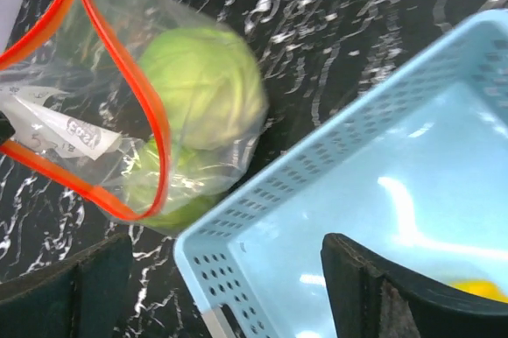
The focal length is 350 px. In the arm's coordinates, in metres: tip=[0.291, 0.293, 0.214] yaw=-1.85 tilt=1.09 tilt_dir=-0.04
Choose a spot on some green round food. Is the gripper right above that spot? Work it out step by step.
Green round food: at (203, 73)
Where the gripper would land: (317, 246)
Error right in the picture: about -0.050 m
Error up in the picture: about 0.121 m
Picture right, in the arm's axes = (cos(yaw), sin(yaw)) = (cos(-1.85), sin(-1.85)) = (-0.276, -0.961)
Picture up, in the arm's axes = (-sin(yaw), cos(yaw)) = (0.961, -0.276)
Move = error right * picture right + error up * picture up = -0.050 * (-0.276, -0.961) + 0.121 * (0.961, -0.276) = (0.130, 0.015) m
Goal = tip + move = (0.291, 0.293) + (0.130, 0.015) = (0.421, 0.308) m
Length of the move = sqrt(0.130^2 + 0.015^2) = 0.131 m
Lined up (within 0.02 m)? 0.131 >= 0.02, so no
